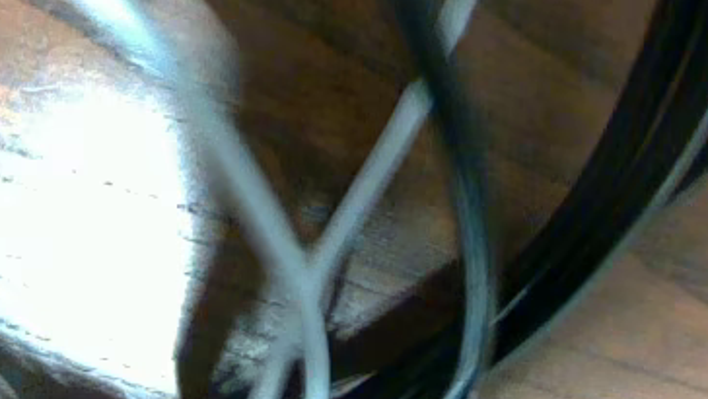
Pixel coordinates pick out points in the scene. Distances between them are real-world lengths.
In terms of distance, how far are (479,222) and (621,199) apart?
1.9 centimetres

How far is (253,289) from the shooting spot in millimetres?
92

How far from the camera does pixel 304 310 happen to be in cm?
9.2

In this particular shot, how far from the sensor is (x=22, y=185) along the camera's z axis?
0.084m

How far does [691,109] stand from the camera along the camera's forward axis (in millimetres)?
84

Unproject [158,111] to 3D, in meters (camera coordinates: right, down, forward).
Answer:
(-0.026, -0.011, 0.082)

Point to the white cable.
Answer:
[319,269]

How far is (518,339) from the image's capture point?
0.319 feet

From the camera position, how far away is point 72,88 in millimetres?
80

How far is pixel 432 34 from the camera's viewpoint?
8.0 cm

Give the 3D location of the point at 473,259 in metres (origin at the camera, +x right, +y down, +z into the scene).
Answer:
(0.017, 0.009, 0.090)

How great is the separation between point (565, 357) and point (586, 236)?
0.020m

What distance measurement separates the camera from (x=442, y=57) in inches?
3.18

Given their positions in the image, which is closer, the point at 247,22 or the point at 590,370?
the point at 247,22

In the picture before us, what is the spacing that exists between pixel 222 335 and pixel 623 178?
0.201 ft
